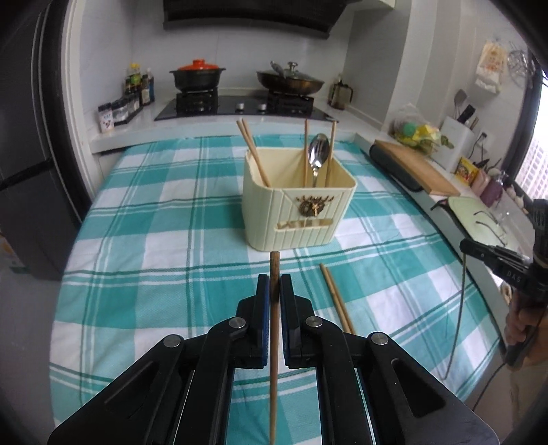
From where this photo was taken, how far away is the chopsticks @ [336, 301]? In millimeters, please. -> 284
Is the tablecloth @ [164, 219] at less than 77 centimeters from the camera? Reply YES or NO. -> YES.
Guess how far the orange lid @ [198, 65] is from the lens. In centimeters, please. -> 63.6
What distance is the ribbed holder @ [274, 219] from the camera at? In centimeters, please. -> 29.0
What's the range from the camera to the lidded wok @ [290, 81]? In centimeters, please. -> 70.6
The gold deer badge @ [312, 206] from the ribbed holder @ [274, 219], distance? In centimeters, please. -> 5.6
